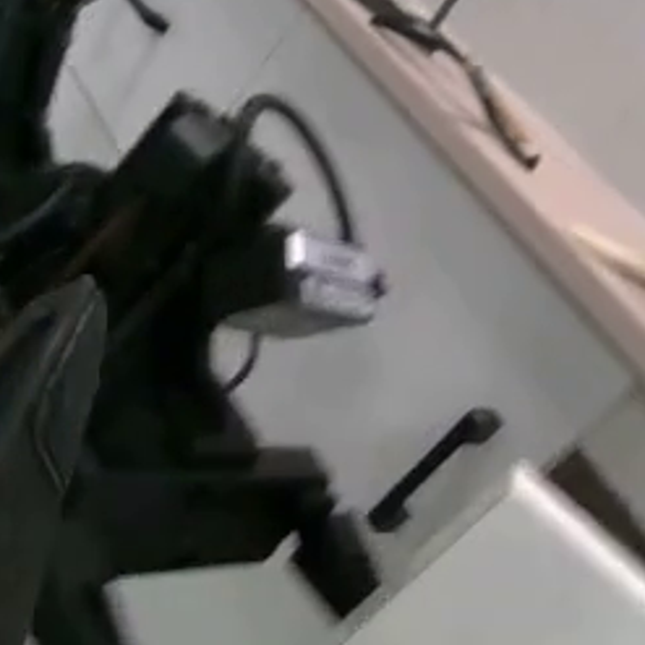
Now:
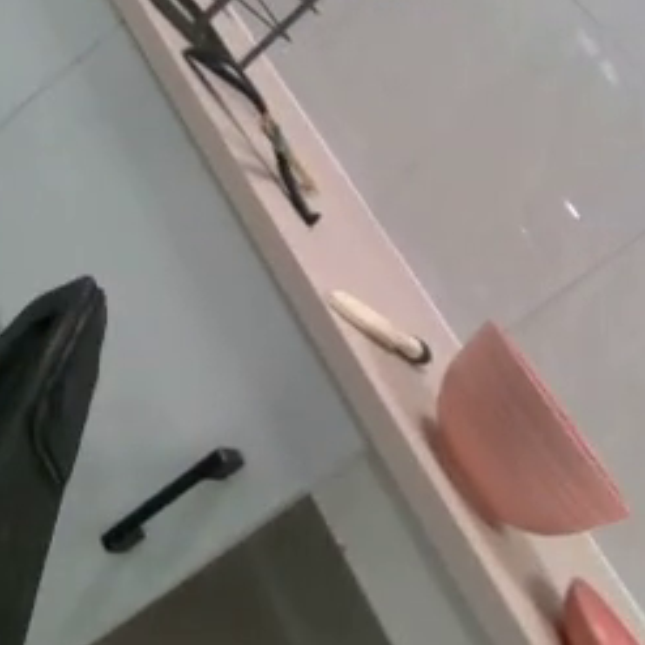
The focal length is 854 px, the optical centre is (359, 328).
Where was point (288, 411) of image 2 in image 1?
[542, 361]
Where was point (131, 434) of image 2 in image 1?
[381, 411]
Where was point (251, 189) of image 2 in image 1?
[468, 140]
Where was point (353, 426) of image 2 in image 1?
[619, 366]
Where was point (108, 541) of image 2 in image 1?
[375, 521]
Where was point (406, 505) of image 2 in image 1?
out of view
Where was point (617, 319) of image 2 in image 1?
out of view
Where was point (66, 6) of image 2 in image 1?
[253, 8]
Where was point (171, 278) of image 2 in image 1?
[396, 246]
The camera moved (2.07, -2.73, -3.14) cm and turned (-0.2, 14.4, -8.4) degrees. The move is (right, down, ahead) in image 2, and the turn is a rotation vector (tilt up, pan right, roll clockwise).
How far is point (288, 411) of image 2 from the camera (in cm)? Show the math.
Match in image 1: (542, 361)
Lens distortion: small
Without the rotation = (542, 361) rotated by (0.2, -14.4, 8.4) degrees = (319, 368)
Disparity in y = 368 - 411 = -43 px
Pixels from centre = 368 - 328 = 40 px
Depth = (focal length · move down - pixels from centre · move ahead) / disparity = (854 · (-2.73) - 40 · (-3.14)) / (-43) = (-2331.42 - (-125.6)) / (-43) = -2205.82 / (-43) = 51.3 cm
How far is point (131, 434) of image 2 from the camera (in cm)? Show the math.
Match in image 1: (381, 411)
Lens distortion: small
Without the rotation = (381, 411) rotated by (0.2, -14.4, 8.4) degrees = (151, 397)
Disparity in y = 397 - 434 = -37 px
Pixels from centre = 397 - 328 = 69 px
Depth = (focal length · move down - pixels from centre · move ahead) / disparity = (854 · (-2.73) - 69 · (-3.14)) / (-37) = (-2331.42 - (-216.66)) / (-37) = -2114.76 / (-37) = 57.2 cm
